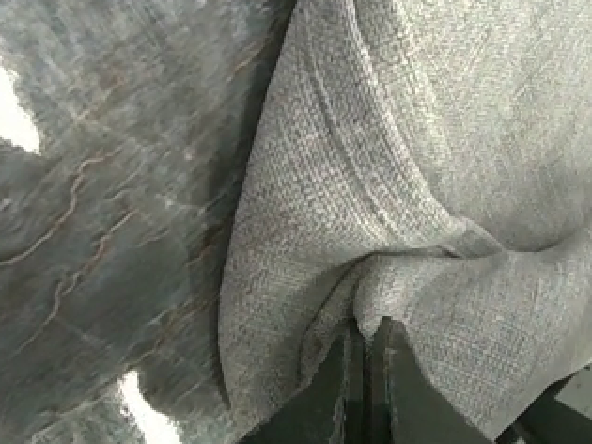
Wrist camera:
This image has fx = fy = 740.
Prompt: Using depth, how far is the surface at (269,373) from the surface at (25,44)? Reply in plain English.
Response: approx 7.9 cm

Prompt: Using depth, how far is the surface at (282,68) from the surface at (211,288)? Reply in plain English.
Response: approx 4.1 cm

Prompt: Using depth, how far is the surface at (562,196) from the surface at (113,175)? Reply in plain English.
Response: approx 14.8 cm

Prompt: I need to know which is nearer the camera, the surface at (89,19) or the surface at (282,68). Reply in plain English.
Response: The surface at (89,19) is closest.

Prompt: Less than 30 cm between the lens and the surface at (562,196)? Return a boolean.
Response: True

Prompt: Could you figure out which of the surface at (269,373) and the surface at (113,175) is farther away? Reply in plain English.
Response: The farther one is the surface at (269,373).

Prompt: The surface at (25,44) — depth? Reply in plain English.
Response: Roughly 9.8 cm.

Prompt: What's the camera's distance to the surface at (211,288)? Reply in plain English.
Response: The depth is 13.6 cm.

